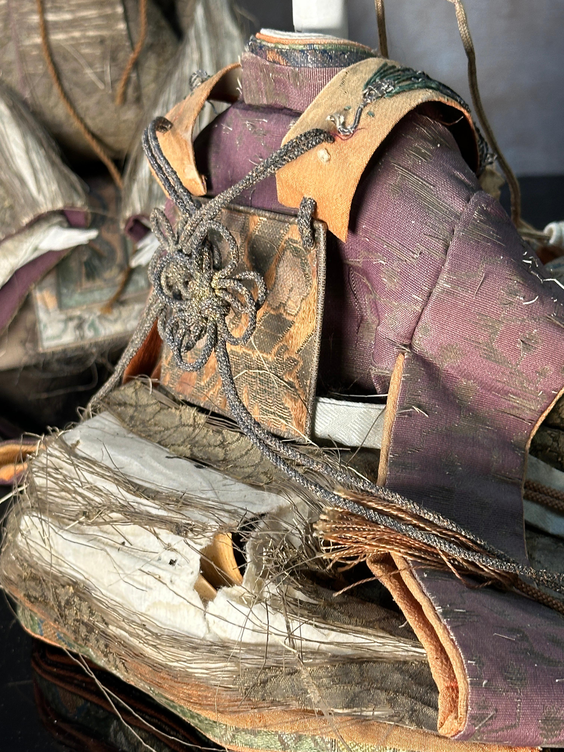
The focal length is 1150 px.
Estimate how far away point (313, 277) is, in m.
0.261
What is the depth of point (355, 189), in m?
0.252
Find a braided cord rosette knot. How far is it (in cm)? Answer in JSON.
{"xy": [201, 290], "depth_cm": 26.5}
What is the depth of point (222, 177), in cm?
28.0
